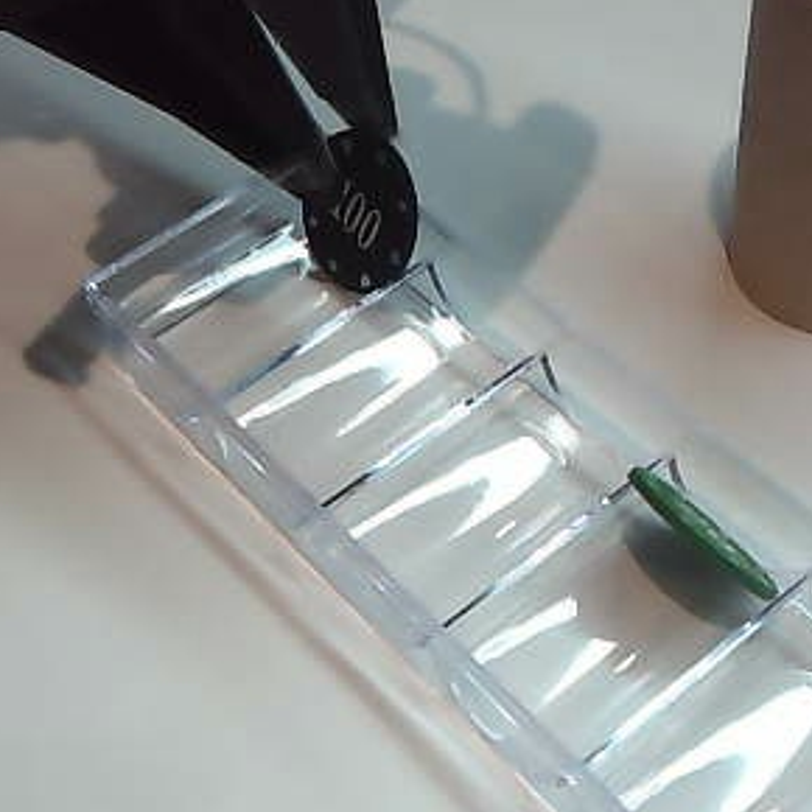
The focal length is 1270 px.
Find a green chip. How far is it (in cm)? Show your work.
Location: (676, 508)
Edge pixels: (633, 469), (773, 598)
Apparent span = √((773 - 633)² + (598 - 469)²) = 190 px
Real span ≈ 3.9 cm
Distance = focal length × real span / apparent span = 1270 × 3.9 / 190 = 26.1 cm
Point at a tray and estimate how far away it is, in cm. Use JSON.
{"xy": [712, 735], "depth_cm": 26.1}
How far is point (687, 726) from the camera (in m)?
0.262
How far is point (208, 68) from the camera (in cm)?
26.0
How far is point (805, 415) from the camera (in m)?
0.300
